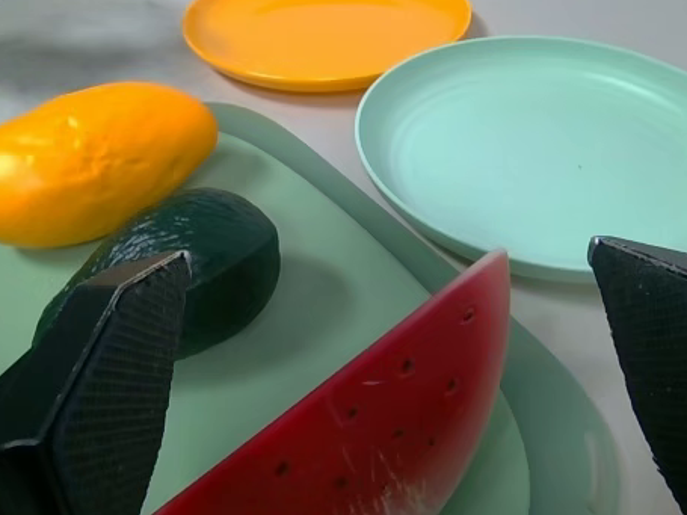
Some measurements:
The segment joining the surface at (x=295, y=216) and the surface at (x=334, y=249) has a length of 3 cm.
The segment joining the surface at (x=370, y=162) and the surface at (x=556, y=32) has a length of 19 cm.
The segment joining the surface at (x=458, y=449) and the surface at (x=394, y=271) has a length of 9 cm.
